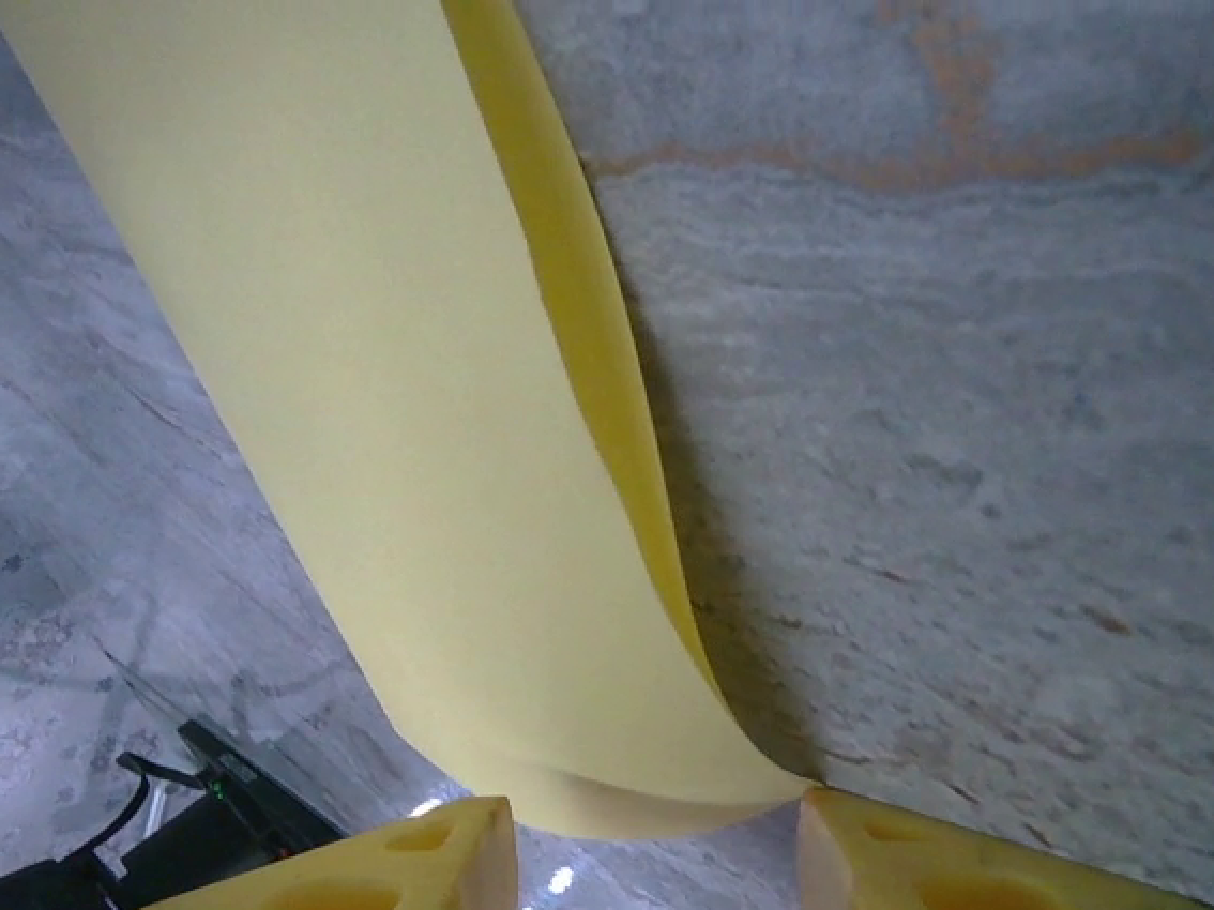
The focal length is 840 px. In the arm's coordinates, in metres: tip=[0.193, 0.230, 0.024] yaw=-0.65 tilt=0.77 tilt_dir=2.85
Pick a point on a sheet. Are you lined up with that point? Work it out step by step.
Sheet: at (388, 386)
Spot straight below the gripper: (708, 779)
Error right in the picture ≈ -0.045 m
Error up in the picture ≈ 0.039 m
Picture right, in the arm's axes = (cos(yaw), sin(yaw)) = (cos(-0.65), sin(-0.65)) = (0.796, -0.605)
Picture up, in the arm's axes = (-sin(yaw), cos(yaw)) = (0.605, 0.796)
Move = error right × picture right + error up × picture up = -0.045 × (0.796, -0.605) + 0.039 × (0.605, 0.796) = (-0.012, 0.058) m
New position = tip + move = (0.193, 0.230) + (-0.012, 0.058) = (0.181, 0.288) m
Length of the move = √((-0.012)² + 0.058²) = 0.059 m
Lined up (within 0.02 m)? 0.059 ≥ 0.02, so no
